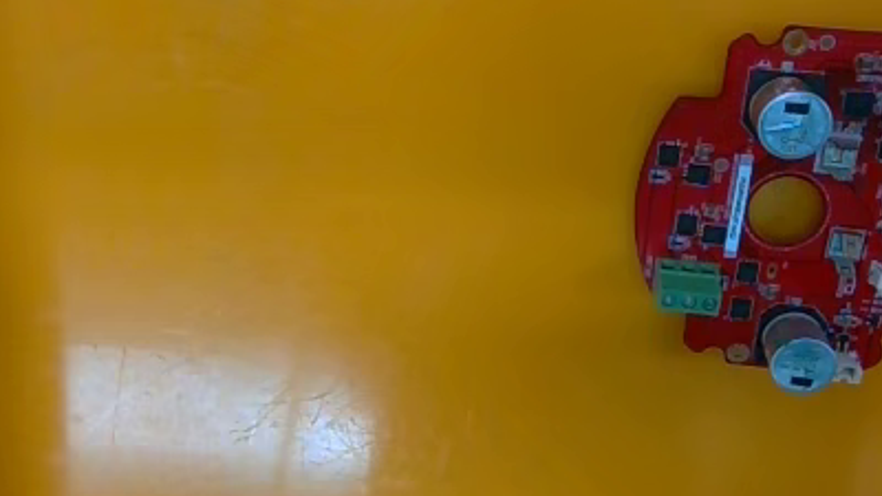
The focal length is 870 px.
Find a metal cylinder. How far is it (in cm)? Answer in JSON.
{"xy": [797, 353], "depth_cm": 21.6}
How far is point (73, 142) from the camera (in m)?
0.22
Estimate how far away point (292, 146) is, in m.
0.22
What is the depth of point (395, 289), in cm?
23.4
